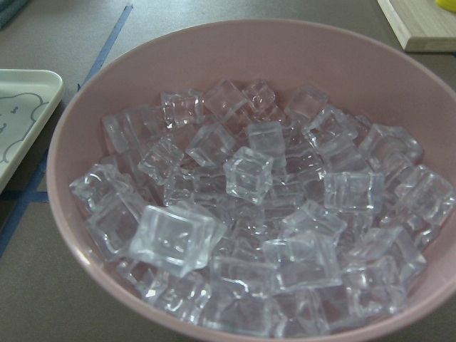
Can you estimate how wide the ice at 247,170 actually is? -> about 1.2 inches
